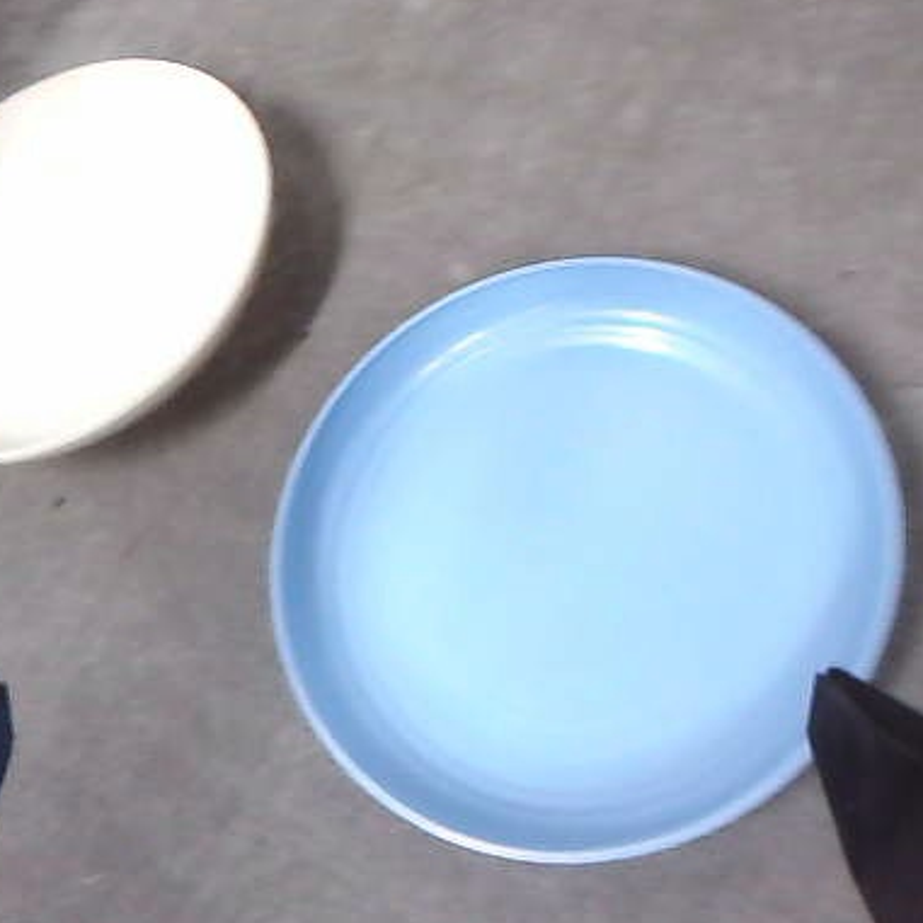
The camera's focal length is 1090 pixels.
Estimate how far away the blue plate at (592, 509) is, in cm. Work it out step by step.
Physical size ≈ 19.8 cm
Opposite edges: (402, 814), (765, 302)
Size in the image = √((765 − 402)² + (814 − 302)²) = 628 px
Depth = focal length × physical size ÷ size in the image = 1090 × 19.8 ÷ 628 = 34.4 cm
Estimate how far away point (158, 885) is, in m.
0.372
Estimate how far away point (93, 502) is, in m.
0.441
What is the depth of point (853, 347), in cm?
36.7
